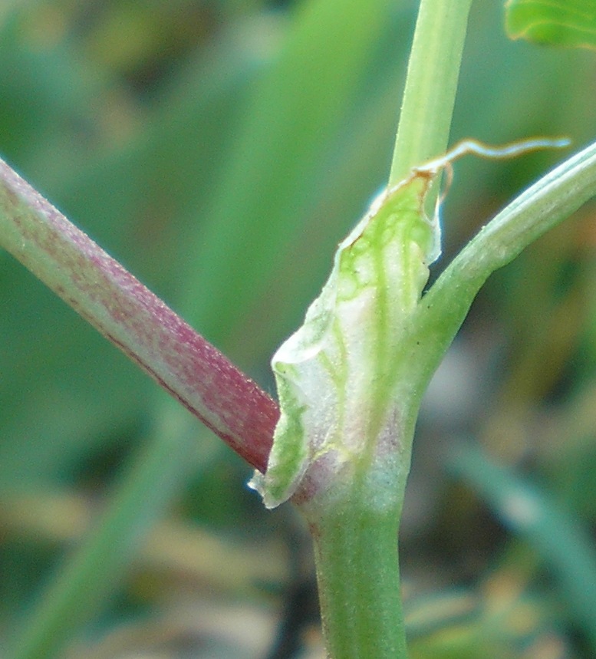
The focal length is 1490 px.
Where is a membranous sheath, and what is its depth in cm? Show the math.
Pixel: (361, 341)
Endpoints: (272, 506), (462, 141)
Size in the image = sqrt((462 - 272)**2 + (506 - 141)**2) = 411 px
True size ~ 1.1 cm
Depth = focal length * true size / size in the image = 1490 * 1.1 / 411 = 4.0 cm
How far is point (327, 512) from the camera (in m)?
0.040
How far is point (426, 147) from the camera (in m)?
0.040
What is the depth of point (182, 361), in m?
0.039
